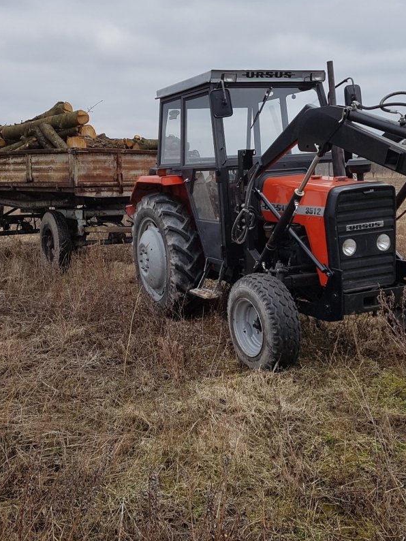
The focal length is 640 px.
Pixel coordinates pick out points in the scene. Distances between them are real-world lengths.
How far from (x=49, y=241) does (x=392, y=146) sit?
20.5 feet

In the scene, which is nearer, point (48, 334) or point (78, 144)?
point (48, 334)

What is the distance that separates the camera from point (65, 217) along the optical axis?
8.96 m

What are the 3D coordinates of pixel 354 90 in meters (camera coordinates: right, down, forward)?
(1.05, -1.25, 4.40)

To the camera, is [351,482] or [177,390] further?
[177,390]

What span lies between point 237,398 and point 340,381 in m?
0.79

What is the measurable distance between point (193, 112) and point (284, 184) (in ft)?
4.46

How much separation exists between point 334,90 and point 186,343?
234 centimetres

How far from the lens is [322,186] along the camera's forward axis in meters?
4.67

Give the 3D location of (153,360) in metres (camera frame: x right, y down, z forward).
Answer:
(-0.37, 0.67, 4.83)

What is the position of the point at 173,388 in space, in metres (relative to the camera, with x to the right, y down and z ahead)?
(-0.20, 0.80, 4.40)

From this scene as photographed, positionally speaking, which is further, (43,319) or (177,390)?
(43,319)

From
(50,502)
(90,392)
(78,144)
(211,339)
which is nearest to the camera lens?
(50,502)

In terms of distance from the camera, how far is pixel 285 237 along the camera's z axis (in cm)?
495

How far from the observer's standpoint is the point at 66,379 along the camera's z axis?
15.0ft

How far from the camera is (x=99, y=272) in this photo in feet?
24.9

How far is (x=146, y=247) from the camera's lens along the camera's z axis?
632cm

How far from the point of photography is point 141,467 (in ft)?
10.8

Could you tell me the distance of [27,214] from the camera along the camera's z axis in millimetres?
10347

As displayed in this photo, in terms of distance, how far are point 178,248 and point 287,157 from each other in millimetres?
1244

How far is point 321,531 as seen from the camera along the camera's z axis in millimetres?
2768

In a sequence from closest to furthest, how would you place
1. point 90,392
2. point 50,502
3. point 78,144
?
point 50,502 → point 90,392 → point 78,144

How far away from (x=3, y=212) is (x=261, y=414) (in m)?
8.00
